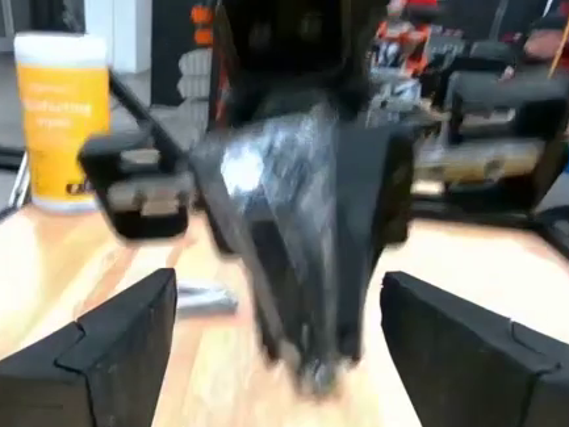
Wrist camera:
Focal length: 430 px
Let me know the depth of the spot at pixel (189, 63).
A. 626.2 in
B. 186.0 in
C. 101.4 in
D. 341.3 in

C.

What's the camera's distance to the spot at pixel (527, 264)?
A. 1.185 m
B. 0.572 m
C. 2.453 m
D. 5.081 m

B.

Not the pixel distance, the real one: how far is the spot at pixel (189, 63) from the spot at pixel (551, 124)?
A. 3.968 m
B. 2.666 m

B.

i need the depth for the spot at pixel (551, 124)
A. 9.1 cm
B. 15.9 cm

B.

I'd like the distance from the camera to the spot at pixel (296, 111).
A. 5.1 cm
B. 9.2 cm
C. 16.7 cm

C.

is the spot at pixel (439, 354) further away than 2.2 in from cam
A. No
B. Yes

B.

